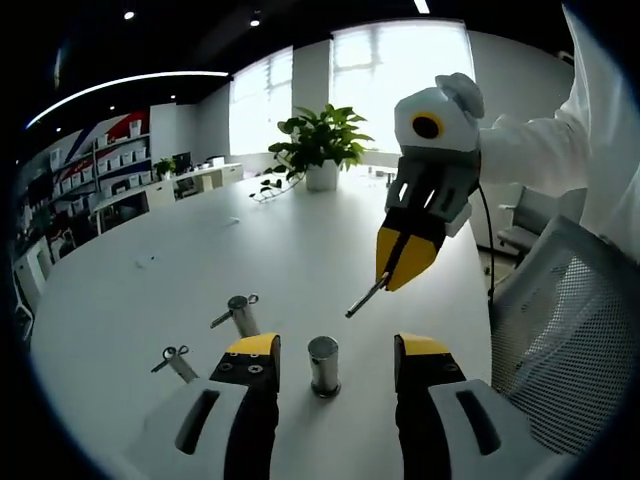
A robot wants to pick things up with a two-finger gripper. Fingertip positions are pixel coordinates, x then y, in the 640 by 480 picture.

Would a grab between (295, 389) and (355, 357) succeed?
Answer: Yes

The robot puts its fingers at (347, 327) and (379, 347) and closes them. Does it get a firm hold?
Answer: No

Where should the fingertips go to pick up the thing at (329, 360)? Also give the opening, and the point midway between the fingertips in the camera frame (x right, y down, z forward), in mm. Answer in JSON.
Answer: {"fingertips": [[295, 369], [352, 368]], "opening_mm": 42, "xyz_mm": [-7, 94, 139]}

